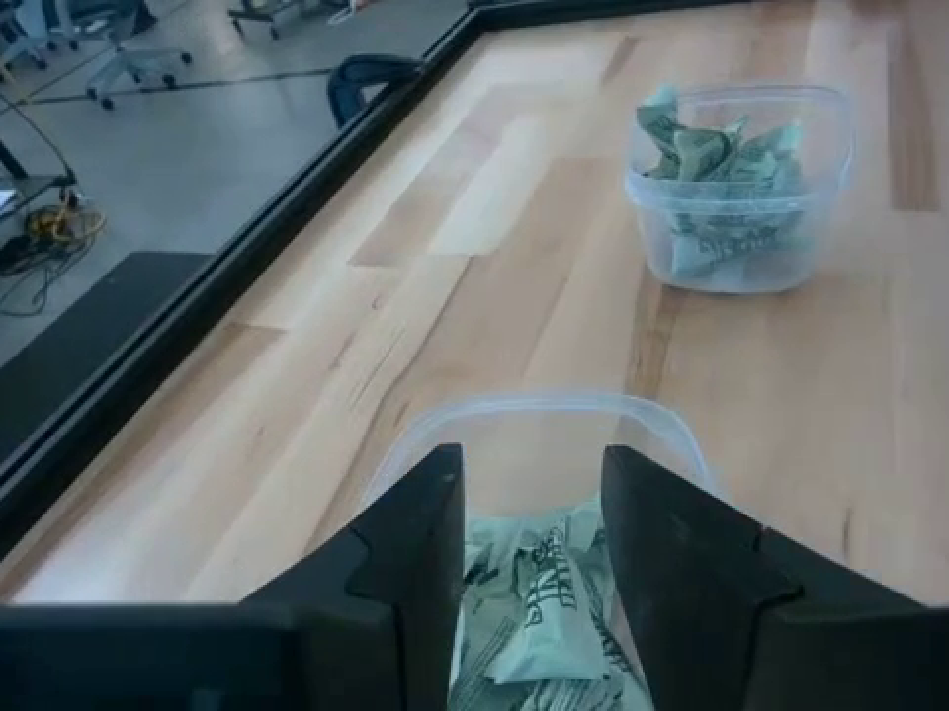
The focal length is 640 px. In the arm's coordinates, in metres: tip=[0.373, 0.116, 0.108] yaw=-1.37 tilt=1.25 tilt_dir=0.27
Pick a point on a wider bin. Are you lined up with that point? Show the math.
Wider bin: at (534, 445)
Going straight down, the gripper lands at: (579, 647)
Error right in the picture ~ -0.009 m
Error up in the picture ~ 0.093 m
Picture right, in the arm's axes = (cos(yaw), sin(yaw)) = (cos(-1.37), sin(-1.37)) = (0.199, -0.980)
Picture up, in the arm's axes = (-sin(yaw), cos(yaw)) = (0.980, 0.199)
Move = error right * picture right + error up * picture up = -0.009 * (0.199, -0.980) + 0.093 * (0.980, 0.199) = (0.089, 0.027) m
Goal = tip + move = (0.373, 0.116) + (0.089, 0.027) = (0.462, 0.143) m
Distance to move = sqrt(0.089**2 + 0.027**2) = 0.093 m
Lined up (within 0.02 m)? 0.093 >= 0.02, so no
